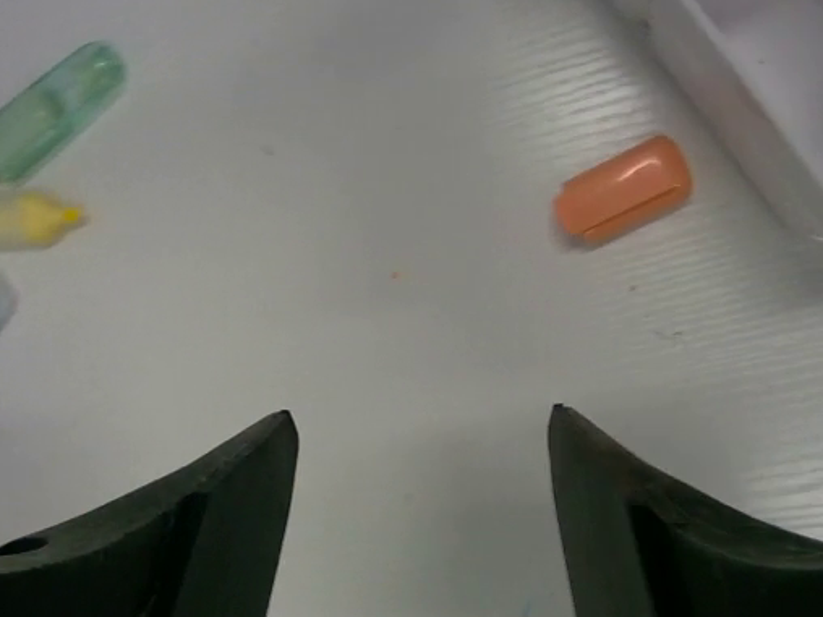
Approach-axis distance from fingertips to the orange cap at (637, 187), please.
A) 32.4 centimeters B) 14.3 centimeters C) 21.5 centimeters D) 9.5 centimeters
D) 9.5 centimeters
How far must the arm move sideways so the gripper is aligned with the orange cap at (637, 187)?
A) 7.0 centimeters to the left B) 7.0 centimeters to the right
B) 7.0 centimeters to the right
